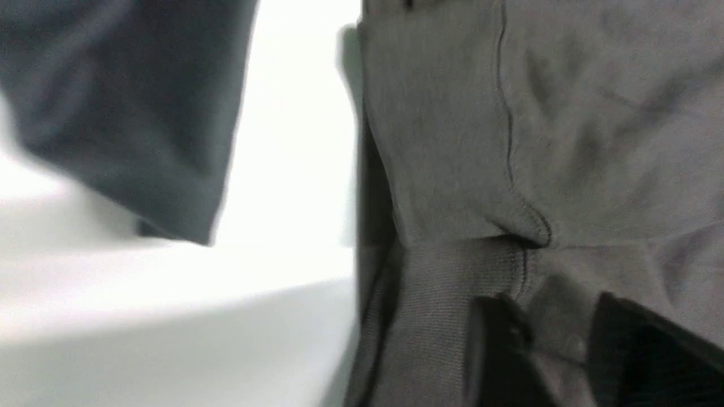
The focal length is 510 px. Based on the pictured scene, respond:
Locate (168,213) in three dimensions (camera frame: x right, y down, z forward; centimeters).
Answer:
(-5.1, 0.1, 13.3)

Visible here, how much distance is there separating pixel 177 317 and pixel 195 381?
2.0 cm

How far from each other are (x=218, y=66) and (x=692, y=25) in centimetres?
18.3

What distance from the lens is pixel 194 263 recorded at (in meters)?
0.146

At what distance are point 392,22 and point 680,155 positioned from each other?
12.8 centimetres

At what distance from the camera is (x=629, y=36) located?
0.189 m

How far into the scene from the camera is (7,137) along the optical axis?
128mm

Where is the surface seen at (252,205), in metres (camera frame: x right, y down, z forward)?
(-0.033, -0.001, 0.151)

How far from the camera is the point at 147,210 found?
0.428 ft

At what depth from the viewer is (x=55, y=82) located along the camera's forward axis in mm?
120

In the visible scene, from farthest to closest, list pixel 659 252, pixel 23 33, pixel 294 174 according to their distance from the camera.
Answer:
pixel 659 252
pixel 294 174
pixel 23 33

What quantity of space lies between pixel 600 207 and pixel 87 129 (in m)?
0.169

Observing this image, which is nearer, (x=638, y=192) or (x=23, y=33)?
(x=23, y=33)

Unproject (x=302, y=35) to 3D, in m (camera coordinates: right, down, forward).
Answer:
(-0.019, -0.052, 0.153)

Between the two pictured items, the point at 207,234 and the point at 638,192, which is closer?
the point at 207,234

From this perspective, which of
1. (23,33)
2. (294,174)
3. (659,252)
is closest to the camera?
(23,33)

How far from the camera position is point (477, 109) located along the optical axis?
167 millimetres

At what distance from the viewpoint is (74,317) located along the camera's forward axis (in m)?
0.136

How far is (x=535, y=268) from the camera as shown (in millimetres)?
180

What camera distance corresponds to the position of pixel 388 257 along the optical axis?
6.56 inches

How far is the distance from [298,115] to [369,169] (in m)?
0.028

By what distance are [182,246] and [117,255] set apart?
1.6 centimetres
